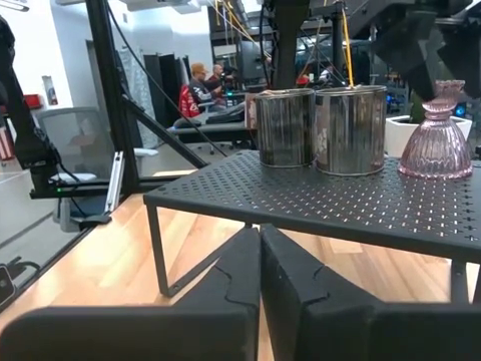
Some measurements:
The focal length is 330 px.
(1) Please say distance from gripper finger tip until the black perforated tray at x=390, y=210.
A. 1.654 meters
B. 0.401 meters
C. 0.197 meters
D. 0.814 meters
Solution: C
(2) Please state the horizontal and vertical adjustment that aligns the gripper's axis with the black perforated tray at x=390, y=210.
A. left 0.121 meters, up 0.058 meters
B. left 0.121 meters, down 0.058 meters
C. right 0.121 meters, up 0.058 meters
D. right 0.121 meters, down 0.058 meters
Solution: D
